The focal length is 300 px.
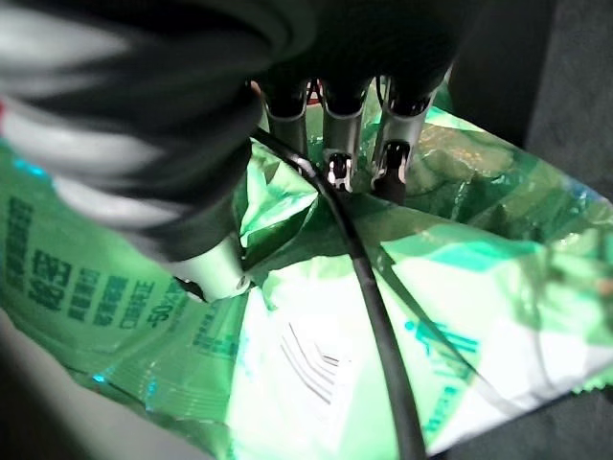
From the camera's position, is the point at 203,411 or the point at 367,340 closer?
the point at 367,340

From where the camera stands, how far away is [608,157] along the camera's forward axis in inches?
7.70

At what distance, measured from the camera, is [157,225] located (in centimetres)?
6.5

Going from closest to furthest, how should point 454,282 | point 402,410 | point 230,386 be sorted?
point 402,410 < point 454,282 < point 230,386

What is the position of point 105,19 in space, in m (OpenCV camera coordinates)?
(-0.023, -0.028, 0.037)

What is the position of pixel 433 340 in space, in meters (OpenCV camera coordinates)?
(0.041, 0.028, 0.089)

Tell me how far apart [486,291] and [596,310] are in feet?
0.093

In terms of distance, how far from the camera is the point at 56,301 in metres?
0.104

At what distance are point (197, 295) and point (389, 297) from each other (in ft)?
0.200

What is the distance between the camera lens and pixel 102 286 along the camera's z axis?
104 mm

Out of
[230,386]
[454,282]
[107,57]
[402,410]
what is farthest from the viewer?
[230,386]

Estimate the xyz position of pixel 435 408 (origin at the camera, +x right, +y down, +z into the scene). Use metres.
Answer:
(0.042, 0.048, 0.090)

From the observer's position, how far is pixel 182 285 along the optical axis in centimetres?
9.6

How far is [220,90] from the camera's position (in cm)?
5.2

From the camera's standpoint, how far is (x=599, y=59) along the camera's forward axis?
0.199m

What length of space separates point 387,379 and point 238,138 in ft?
0.214

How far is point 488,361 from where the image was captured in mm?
88

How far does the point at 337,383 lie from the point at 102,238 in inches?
3.49

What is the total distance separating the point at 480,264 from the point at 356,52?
0.225ft

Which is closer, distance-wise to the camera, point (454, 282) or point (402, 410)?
point (402, 410)

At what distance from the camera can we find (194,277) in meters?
0.089

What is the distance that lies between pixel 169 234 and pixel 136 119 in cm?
2.9

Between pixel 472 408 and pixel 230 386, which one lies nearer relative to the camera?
pixel 472 408
